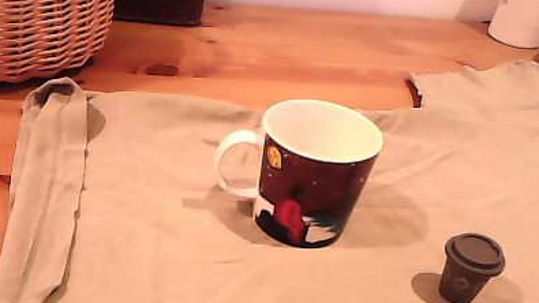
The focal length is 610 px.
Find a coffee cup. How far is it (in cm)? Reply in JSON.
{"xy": [310, 134], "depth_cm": 44.1}
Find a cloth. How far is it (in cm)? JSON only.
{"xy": [128, 257], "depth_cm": 40.5}
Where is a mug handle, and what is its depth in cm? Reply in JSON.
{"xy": [240, 137], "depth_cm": 43.0}
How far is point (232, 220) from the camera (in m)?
0.45
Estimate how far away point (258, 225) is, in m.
0.45
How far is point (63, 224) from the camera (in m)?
0.42
